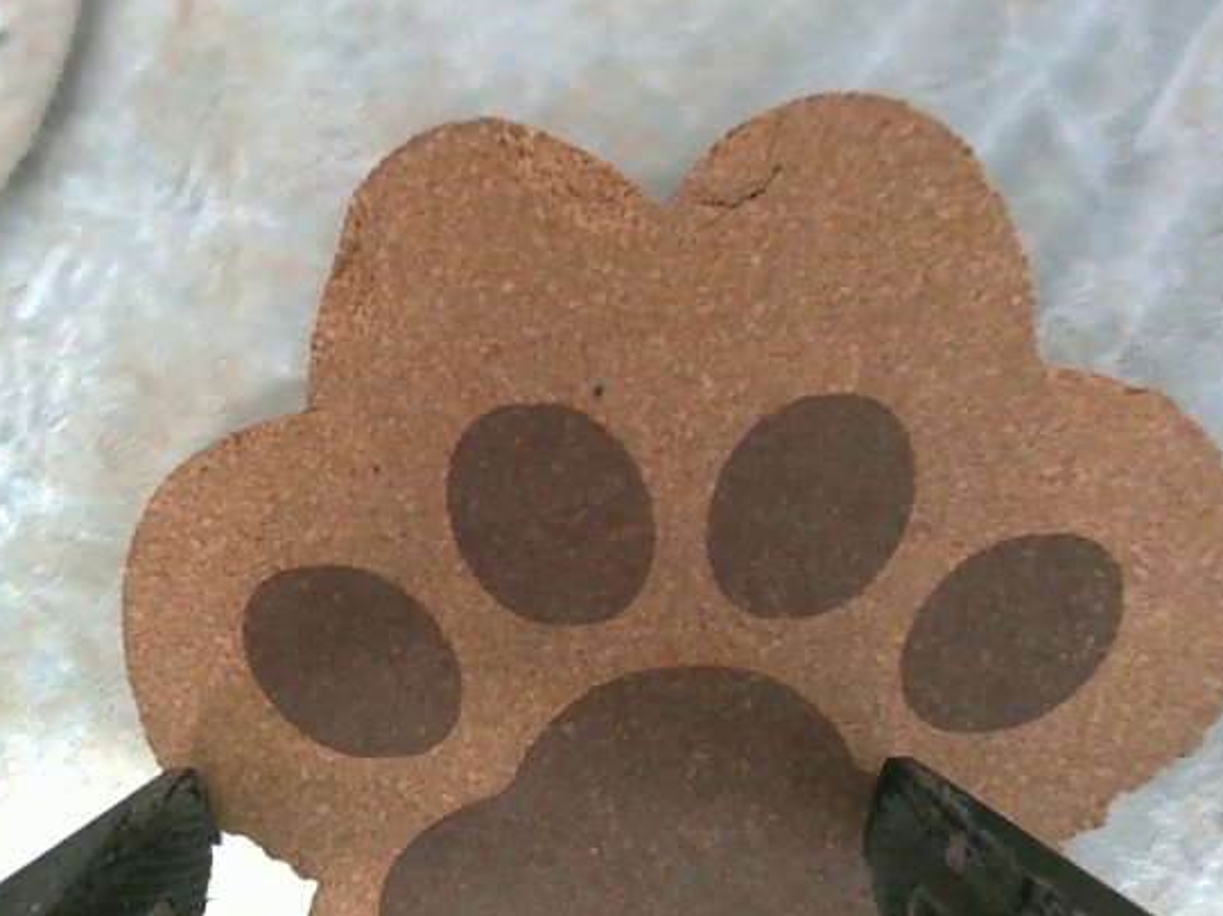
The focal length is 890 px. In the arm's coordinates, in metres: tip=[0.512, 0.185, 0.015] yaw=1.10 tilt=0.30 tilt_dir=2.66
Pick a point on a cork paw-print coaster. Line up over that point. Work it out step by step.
Cork paw-print coaster: pixel (652, 600)
Going straight down, the gripper lands at: (542, 803)
Gap right in the image ≈ 0.012 m
Gap up in the image ≈ 0.023 m
Image right, in the arm's axes = (cos(yaw), sin(yaw)) = (cos(1.10), sin(1.10)) = (0.454, 0.891)
Image up, in the arm's axes = (-sin(yaw), cos(yaw)) = (-0.891, 0.454)
Move = gap right × image right + gap up × image up = 0.012 × (0.454, 0.891) + 0.023 × (-0.891, 0.454) = (-0.015, 0.021) m
New position = tip + move = (0.512, 0.185) + (-0.015, 0.021) = (0.497, 0.206) m
Length of the move = √((-0.015)² + 0.021²) = 0.026 m
Lined up already (within 0.02 m)? 0.026 ≥ 0.02, so no
